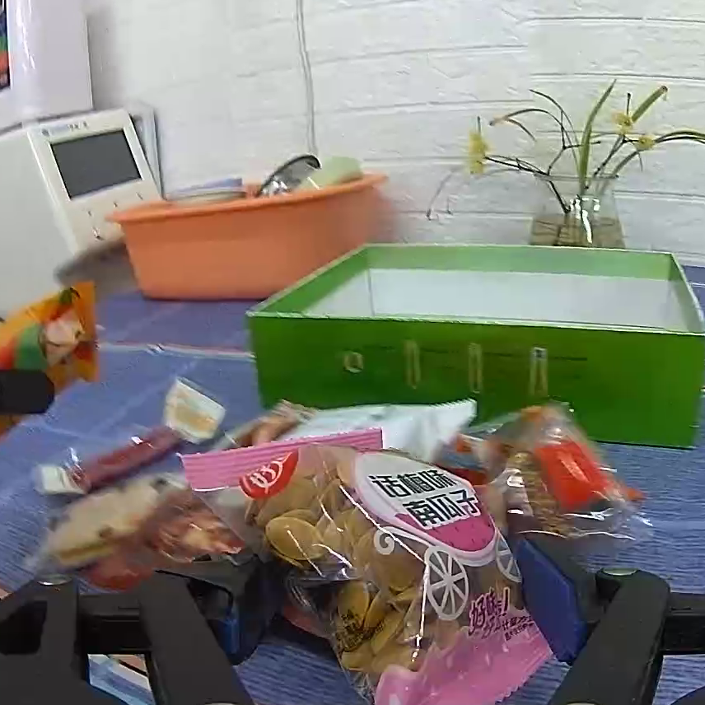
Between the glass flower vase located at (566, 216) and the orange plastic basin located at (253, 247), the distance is 345 mm.
